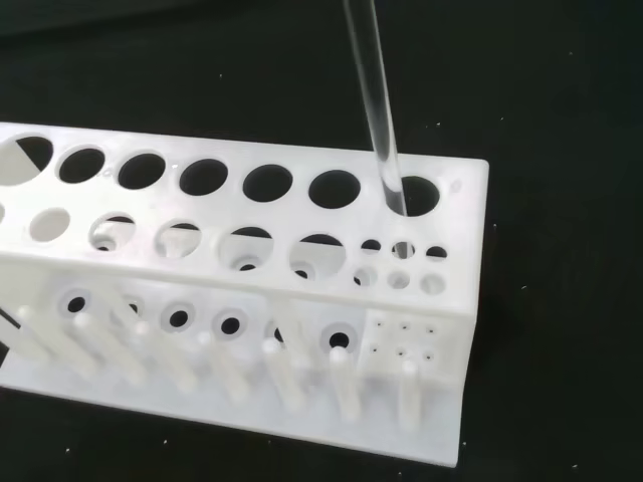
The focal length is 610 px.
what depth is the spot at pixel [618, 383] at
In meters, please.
0.281 m from the camera.
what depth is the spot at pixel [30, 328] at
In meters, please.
0.262 m from the camera.
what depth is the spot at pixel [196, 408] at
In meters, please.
0.292 m from the camera.
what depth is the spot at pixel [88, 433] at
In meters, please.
0.297 m from the camera.
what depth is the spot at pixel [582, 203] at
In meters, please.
0.334 m from the camera.
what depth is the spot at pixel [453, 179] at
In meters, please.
0.242 m from the camera.
